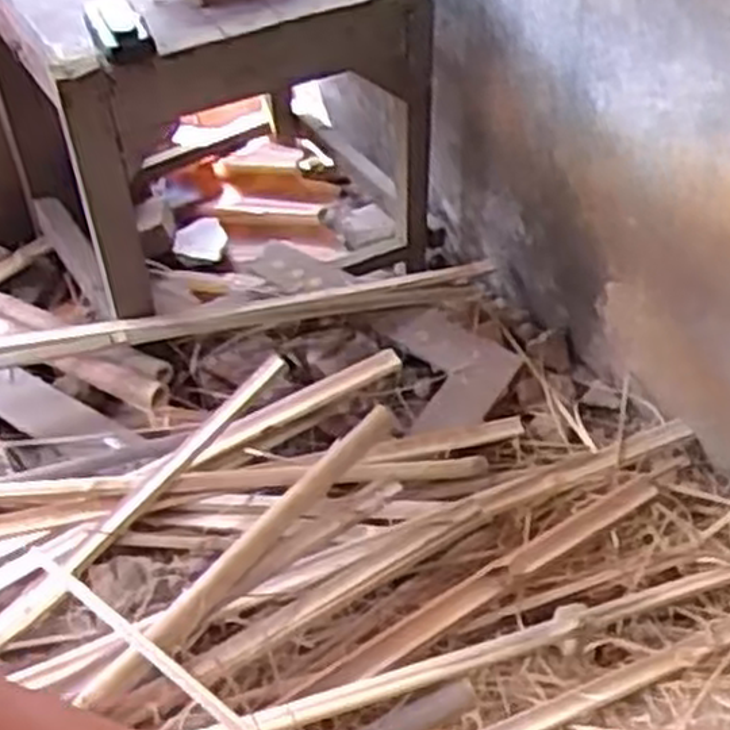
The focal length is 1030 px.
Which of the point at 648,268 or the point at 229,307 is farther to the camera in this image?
the point at 229,307

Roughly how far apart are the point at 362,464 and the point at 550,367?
0.305m

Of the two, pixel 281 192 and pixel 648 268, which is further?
pixel 281 192

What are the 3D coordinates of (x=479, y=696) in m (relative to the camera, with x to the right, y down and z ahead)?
(0.105, 0.303, 0.939)

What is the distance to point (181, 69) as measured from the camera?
3.555 ft

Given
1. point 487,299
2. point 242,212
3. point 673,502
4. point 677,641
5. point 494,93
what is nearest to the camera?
point 677,641

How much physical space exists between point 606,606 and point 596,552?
0.074 m

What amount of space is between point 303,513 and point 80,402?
14.41 inches

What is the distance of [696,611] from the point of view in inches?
38.91

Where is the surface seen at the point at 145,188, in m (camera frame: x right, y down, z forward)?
(-0.342, -0.276, 1.628)

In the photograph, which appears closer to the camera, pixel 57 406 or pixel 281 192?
pixel 57 406

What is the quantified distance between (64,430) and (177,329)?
0.590 ft

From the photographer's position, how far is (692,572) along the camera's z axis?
1.019 metres

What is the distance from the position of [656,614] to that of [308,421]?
430mm

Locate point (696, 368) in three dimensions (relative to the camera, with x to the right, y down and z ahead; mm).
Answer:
(361, 4, 1104)

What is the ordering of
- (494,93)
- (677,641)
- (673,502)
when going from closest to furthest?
(677,641) < (673,502) < (494,93)

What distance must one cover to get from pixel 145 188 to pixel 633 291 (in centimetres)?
82.7

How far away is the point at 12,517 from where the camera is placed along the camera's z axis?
3.391 ft

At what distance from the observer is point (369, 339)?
4.390 feet

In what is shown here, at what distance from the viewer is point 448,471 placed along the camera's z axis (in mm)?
1138

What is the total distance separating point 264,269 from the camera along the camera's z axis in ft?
4.531

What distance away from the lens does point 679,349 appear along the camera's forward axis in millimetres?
1120

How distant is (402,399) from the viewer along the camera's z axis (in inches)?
49.55
